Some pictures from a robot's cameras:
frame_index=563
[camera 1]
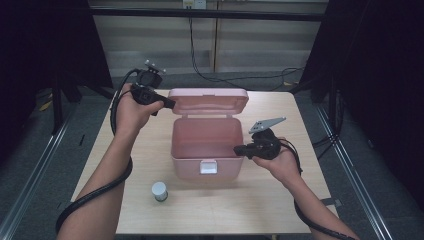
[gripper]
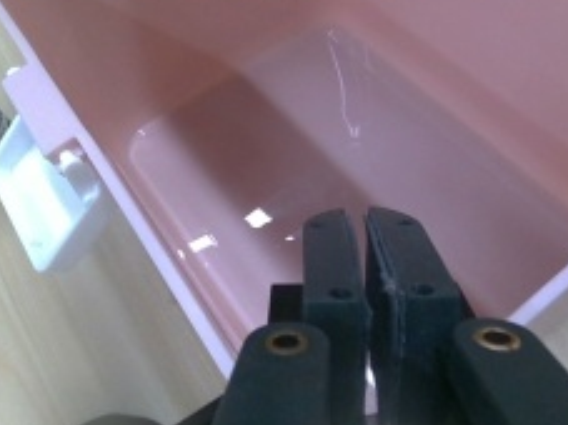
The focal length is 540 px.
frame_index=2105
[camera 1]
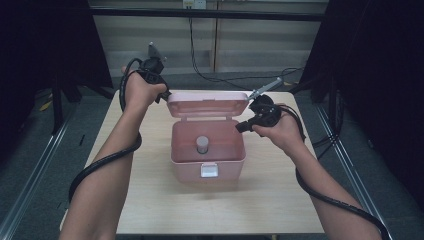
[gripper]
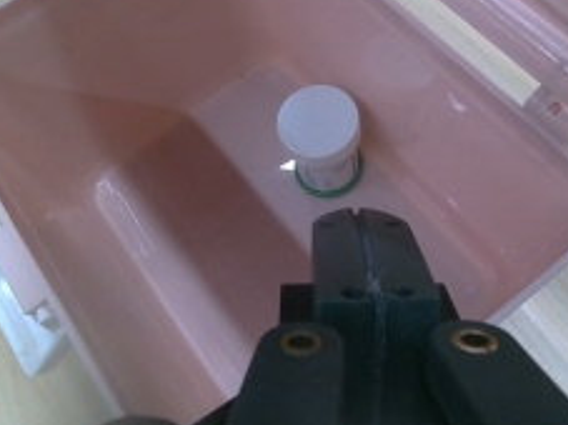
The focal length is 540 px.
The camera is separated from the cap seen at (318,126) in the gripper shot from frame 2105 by 26.2 centimeters.
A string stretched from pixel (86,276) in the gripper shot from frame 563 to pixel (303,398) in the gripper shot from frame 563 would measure 22.0 centimeters.
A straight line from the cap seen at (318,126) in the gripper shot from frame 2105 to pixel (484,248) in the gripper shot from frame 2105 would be 10.4 centimeters long.
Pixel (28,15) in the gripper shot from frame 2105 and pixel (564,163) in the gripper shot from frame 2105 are 22.0 centimeters apart.
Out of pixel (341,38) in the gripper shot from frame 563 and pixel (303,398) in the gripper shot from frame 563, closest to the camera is pixel (303,398) in the gripper shot from frame 563.
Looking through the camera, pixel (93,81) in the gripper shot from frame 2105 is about 28.3 centimeters away.
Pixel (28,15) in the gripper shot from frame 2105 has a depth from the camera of 23.7 centimeters.
